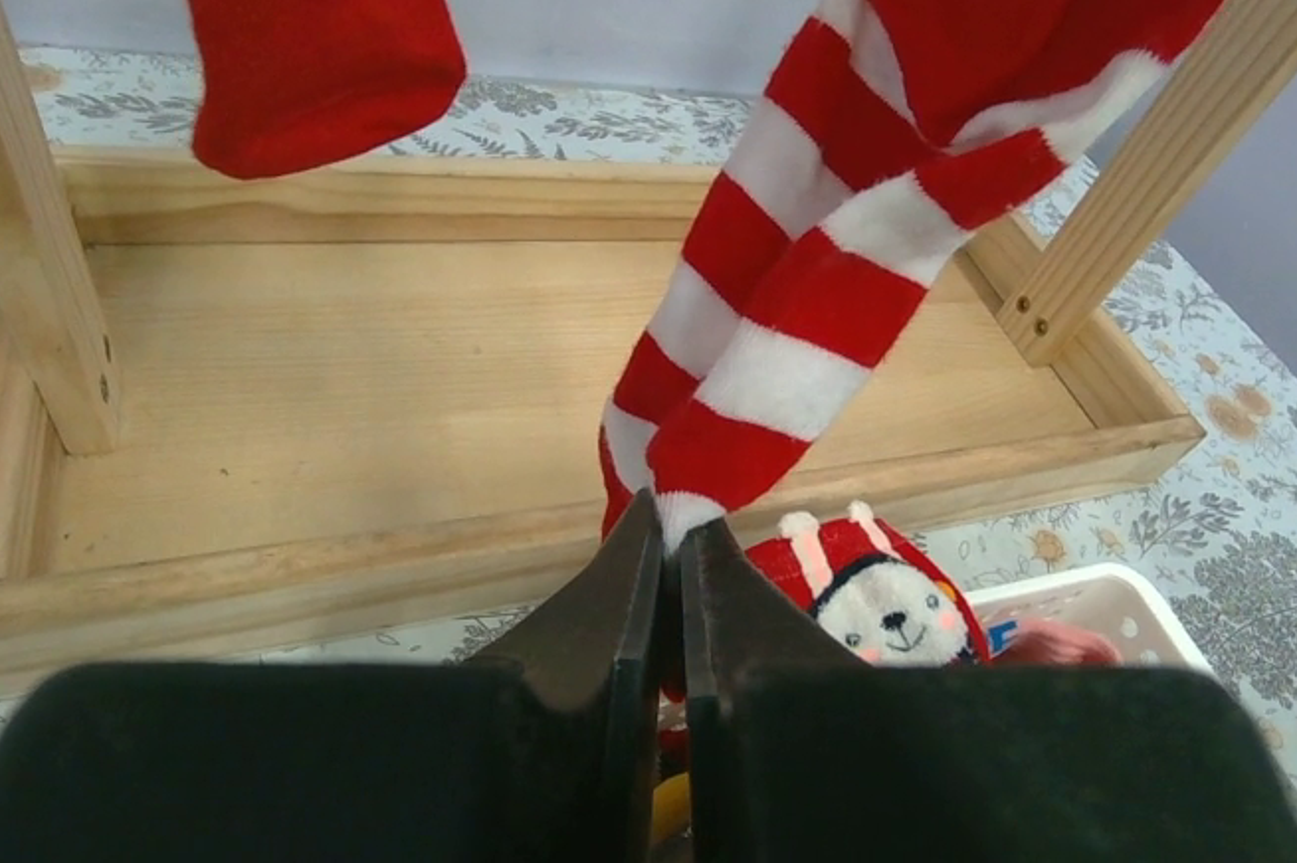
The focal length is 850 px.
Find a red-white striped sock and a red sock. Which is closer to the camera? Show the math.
Red-white striped sock: at (997, 26), depth ≈ 11.0 cm
Red sock: at (331, 56), depth ≈ 21.8 cm
Comparison: 11.0 < 21.8
Answer: red-white striped sock
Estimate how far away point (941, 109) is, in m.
0.117
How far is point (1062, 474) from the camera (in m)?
0.444
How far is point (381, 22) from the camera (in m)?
0.216
